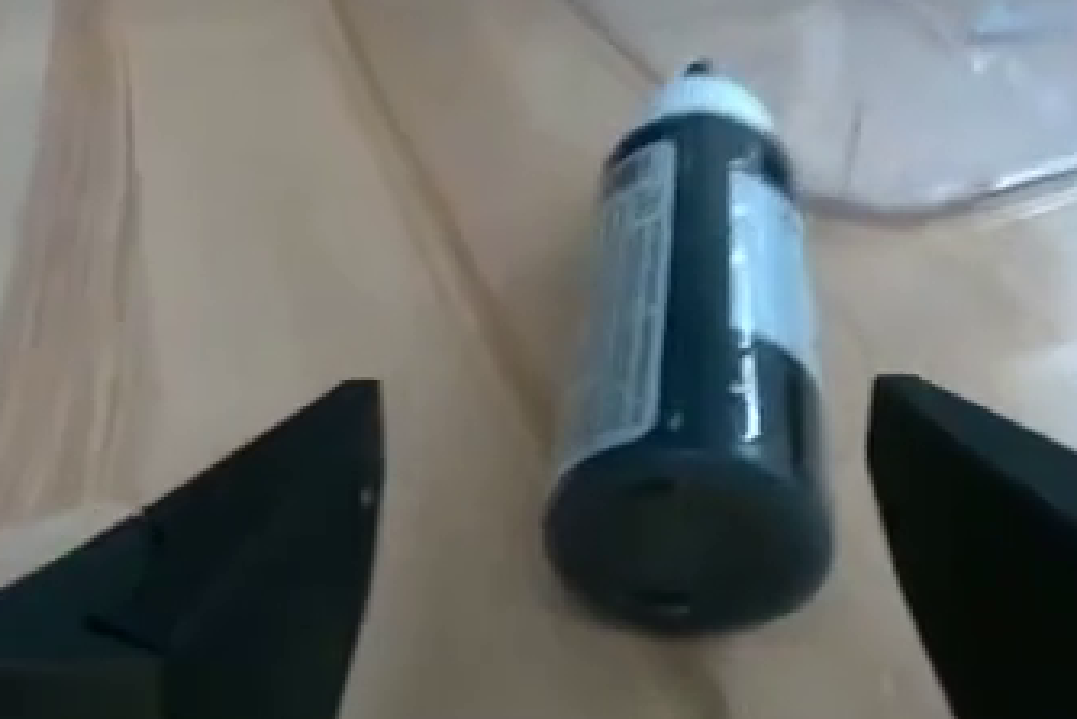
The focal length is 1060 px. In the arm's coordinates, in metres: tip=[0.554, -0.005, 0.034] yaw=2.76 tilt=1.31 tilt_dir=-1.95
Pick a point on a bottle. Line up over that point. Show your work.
Bottle: pixel (691, 494)
Where the gripper would land: (646, 596)
Gap right in the picture ≈ 0.005 m
Gap up in the picture ≈ 0.004 m
Picture right, in the arm's axes = (cos(yaw), sin(yaw)) = (cos(2.76), sin(2.76)) = (-0.928, 0.372)
Picture up, in the arm's axes = (-sin(yaw), cos(yaw)) = (-0.372, -0.928)
Move = gap right * picture right + gap up * picture up = 0.005 * (-0.928, 0.372) + 0.004 * (-0.372, -0.928) = (-0.006, -0.002) m
Goal = tip + move = (0.554, -0.005) + (-0.006, -0.002) = (0.548, -0.007) m
Distance to move = sqrt((-0.006)^2 + (-0.002)^2) = 0.006 m
Lined up before the move (within 0.02 m)? 0.006 < 0.02, so yes
